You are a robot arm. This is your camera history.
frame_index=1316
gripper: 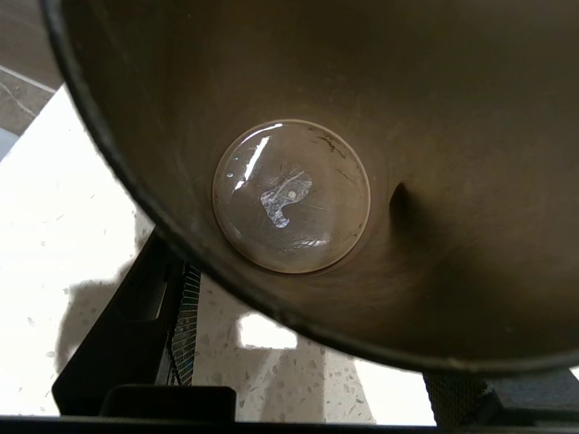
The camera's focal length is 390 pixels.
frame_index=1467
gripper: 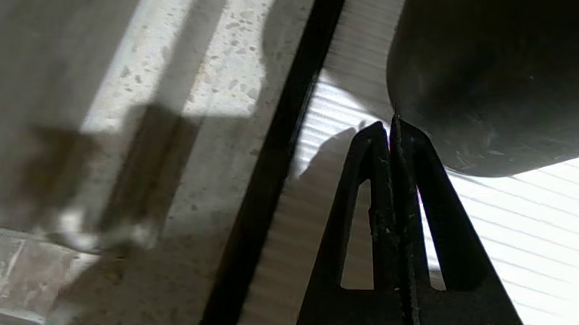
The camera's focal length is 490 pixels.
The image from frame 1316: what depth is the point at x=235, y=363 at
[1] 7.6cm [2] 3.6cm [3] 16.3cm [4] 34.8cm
3
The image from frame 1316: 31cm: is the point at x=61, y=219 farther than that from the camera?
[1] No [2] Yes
1
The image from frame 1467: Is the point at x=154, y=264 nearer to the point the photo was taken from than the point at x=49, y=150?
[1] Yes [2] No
2
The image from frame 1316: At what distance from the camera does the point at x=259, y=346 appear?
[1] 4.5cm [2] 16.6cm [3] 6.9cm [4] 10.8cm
2
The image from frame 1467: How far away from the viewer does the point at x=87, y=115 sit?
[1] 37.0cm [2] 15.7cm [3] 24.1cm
2
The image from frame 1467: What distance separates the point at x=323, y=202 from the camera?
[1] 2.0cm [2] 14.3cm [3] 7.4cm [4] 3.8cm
2
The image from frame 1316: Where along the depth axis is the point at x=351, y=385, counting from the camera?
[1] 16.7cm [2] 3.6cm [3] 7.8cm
1
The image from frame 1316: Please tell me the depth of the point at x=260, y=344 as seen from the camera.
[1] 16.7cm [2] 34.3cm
1
